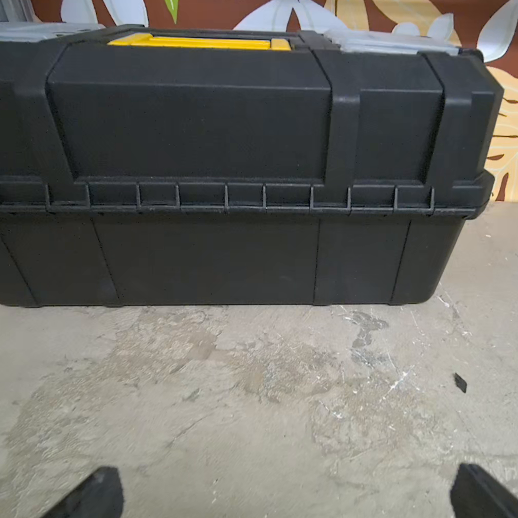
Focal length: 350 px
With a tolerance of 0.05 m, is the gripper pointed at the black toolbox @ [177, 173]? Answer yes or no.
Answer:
No
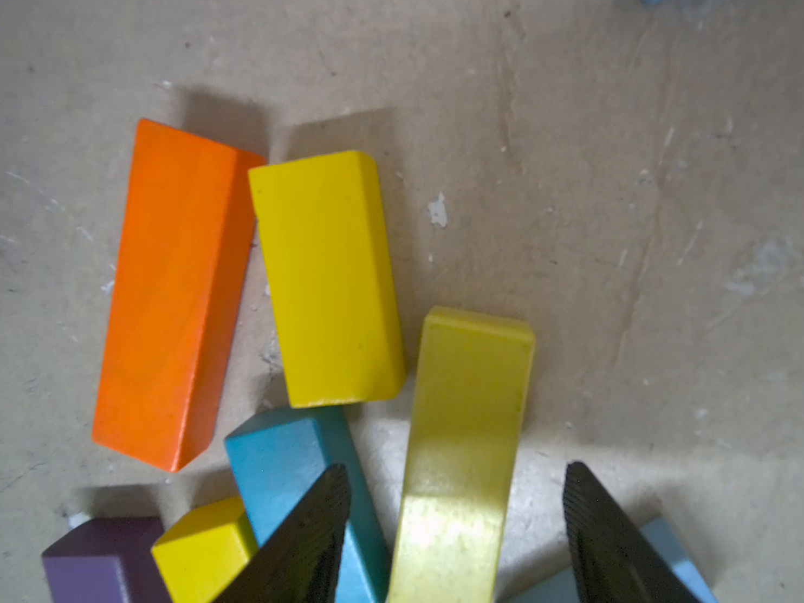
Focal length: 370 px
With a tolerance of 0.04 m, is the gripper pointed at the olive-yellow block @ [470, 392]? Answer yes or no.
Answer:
Yes
